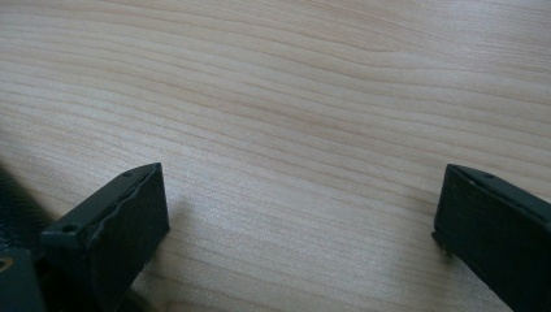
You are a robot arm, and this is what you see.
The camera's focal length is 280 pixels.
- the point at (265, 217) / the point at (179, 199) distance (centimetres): 3.1
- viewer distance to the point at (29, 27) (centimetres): 14.1
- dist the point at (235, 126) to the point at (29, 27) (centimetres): 12.3
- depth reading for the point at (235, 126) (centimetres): 11.3
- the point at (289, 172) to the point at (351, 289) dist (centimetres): 4.3
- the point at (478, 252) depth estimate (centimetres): 6.9
